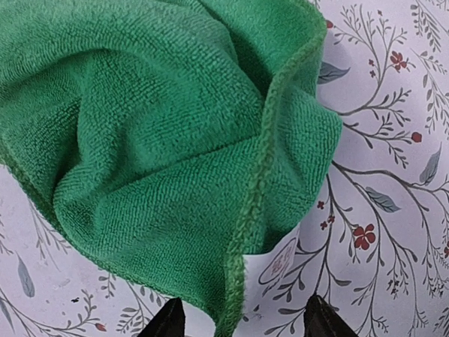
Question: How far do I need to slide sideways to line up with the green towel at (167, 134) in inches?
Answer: 1.0 in left

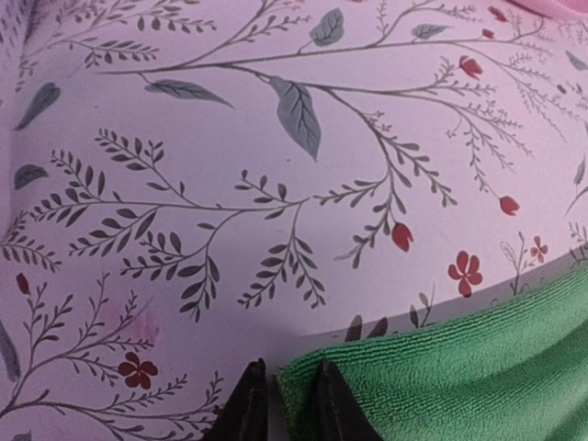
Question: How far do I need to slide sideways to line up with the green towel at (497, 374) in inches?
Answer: 2.7 in right

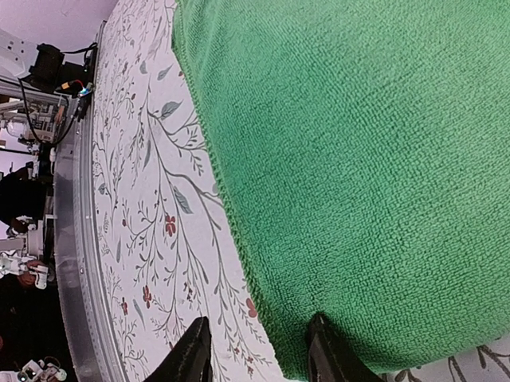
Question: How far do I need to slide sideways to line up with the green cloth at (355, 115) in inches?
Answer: 1.2 in right

